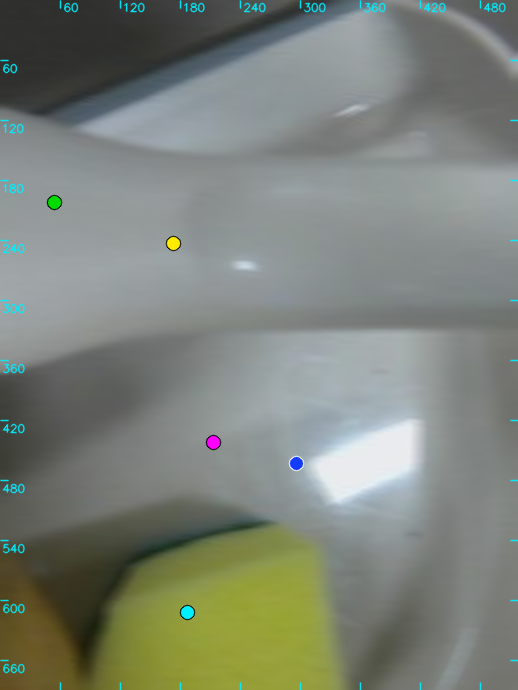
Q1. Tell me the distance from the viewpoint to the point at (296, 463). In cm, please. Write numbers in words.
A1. twenty-one centimetres

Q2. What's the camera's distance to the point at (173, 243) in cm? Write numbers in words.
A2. twelve centimetres

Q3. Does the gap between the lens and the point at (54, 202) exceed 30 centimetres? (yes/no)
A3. no

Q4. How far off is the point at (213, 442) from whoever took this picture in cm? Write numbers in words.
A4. twenty centimetres

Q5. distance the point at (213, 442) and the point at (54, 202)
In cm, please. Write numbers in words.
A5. nine centimetres

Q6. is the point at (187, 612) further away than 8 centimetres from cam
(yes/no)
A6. yes

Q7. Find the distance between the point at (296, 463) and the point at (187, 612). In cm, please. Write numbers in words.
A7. six centimetres

